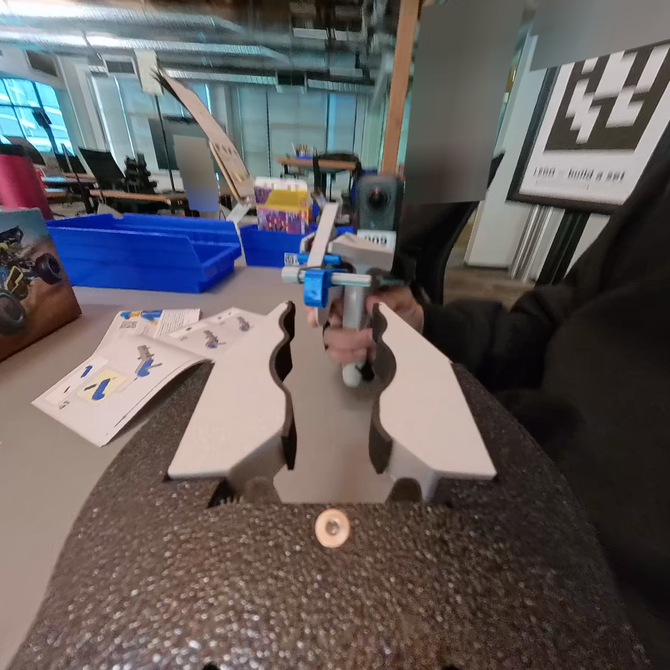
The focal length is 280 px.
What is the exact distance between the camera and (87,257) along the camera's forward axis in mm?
473

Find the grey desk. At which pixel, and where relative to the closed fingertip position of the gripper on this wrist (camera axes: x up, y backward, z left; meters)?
[43, 482], offset (-0.115, -0.038, 0.198)

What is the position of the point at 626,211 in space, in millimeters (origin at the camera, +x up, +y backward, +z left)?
(116, -265, -275)

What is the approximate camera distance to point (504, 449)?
68 millimetres

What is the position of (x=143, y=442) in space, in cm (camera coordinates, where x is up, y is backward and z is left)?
(-2.6, -6.9, 4.7)

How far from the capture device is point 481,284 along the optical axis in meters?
3.311

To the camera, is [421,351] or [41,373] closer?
[421,351]

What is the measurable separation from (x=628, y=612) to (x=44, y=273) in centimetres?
57.4

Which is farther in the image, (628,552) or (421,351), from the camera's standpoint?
(628,552)

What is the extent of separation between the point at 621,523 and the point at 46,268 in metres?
0.571

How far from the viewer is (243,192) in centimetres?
113.6

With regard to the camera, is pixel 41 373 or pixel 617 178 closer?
pixel 41 373

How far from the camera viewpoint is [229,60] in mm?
4871

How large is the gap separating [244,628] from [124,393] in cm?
27.5

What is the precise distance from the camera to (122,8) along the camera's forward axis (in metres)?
4.099

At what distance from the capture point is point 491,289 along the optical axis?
3.170 meters

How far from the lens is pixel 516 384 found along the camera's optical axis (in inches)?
12.04

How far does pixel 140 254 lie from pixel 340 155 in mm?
2683
